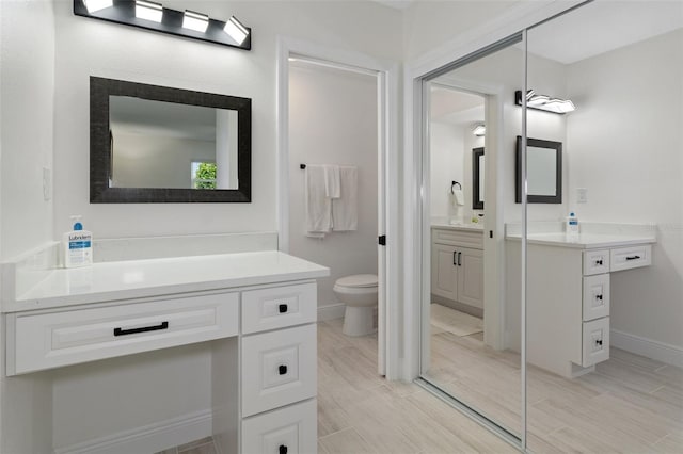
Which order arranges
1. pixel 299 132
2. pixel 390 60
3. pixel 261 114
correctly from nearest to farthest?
pixel 261 114 < pixel 390 60 < pixel 299 132

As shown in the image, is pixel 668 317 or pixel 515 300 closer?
pixel 668 317

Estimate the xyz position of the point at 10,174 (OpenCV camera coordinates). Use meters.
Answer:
(-0.90, -0.14, 1.00)

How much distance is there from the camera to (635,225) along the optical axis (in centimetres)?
142

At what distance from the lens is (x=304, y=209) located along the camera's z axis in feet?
11.4

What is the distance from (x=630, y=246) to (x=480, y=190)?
2.32 feet

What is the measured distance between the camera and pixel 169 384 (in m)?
1.74

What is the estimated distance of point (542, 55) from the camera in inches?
64.7

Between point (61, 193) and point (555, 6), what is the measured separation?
7.16 feet

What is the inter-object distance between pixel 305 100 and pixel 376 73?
1257mm

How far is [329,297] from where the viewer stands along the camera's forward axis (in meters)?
3.62

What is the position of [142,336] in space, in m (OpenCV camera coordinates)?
(-0.62, 0.34, 1.15)

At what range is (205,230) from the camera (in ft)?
5.91

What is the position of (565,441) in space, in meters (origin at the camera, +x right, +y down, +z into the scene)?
(0.97, 0.94, 1.61)

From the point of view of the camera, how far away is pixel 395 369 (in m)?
2.40

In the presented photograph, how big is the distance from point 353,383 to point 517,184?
60.8 inches

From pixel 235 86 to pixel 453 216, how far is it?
1.40 m

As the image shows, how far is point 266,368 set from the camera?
52.8 inches

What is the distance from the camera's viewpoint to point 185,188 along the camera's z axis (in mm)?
1754

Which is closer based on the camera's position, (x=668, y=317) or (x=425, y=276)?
(x=668, y=317)

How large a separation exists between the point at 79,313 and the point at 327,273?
0.80 meters

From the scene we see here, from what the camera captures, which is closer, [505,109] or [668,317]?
[668,317]

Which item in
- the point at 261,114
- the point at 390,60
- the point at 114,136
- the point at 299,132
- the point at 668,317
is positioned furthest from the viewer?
the point at 299,132
